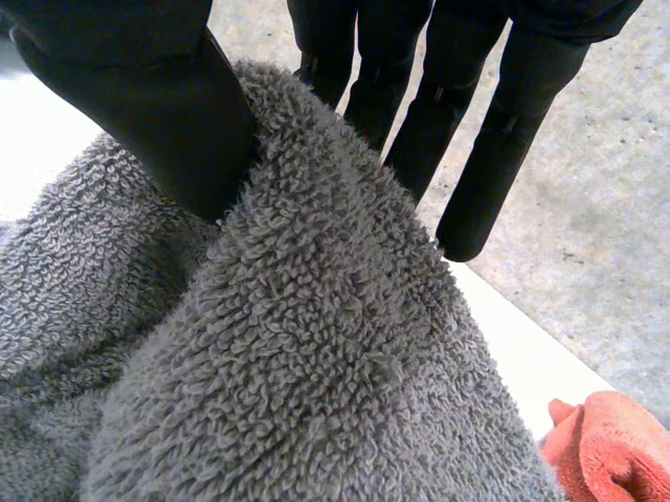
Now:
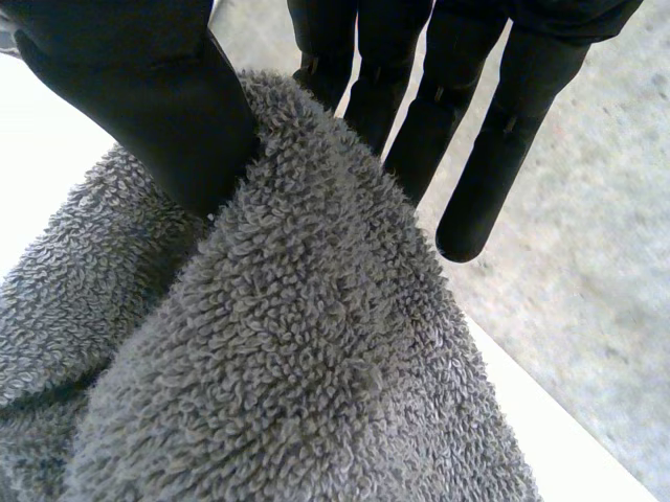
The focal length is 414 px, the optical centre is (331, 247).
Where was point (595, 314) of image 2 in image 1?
[552, 221]
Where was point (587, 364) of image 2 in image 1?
[547, 270]
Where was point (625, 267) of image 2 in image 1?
[578, 171]
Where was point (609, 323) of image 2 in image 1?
[565, 228]
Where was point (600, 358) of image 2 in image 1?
[558, 263]
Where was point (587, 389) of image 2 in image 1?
[548, 294]
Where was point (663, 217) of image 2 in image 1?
[612, 116]
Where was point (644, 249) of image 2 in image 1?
[595, 151]
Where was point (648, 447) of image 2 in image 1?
[603, 340]
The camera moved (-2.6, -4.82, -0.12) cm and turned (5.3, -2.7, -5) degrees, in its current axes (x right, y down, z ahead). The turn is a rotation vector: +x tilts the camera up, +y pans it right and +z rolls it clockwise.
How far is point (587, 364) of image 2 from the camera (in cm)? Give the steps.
Same point in image 1: (547, 270)
Lens distortion: small
Without the rotation = (547, 270) rotated by (-5.3, 2.7, 5) degrees = (571, 330)
Parallax in y = 330 - 364 = -34 px
Pixels from centre = 330 - 247 = 83 px
Depth = (focal length * move down - pixels from centre * move ahead) / parallax = (414 * (-4.82) - 83 * (-0.12)) / (-34) = (-1995.48 - (-9.96)) / (-34) = -1985.52 / (-34) = 58.4 cm
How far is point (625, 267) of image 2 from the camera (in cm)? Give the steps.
Same point in image 1: (578, 171)
Lens distortion: small
Without the rotation = (578, 171) rotated by (-5.3, 2.7, 5) degrees = (607, 231)
Parallax in y = 231 - 267 = -36 px
Pixels from centre = 231 - 247 = -16 px
Depth = (focal length * move down - pixels from centre * move ahead) / parallax = (414 * (-4.82) - (-16) * (-0.12)) / (-36) = (-1995.48 - 1.92) / (-36) = -1997.4 / (-36) = 55.5 cm
